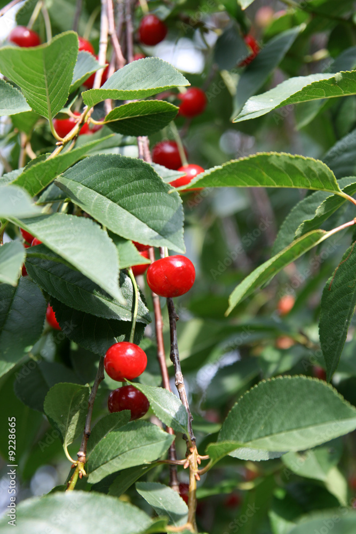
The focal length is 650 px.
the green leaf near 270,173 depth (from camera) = 26.1 centimetres
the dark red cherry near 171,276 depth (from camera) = 27.5 centimetres
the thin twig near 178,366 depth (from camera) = 27.3 centimetres
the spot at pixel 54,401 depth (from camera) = 26.8 centimetres
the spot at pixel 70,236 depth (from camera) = 23.1 centimetres
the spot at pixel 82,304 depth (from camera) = 26.2 centimetres
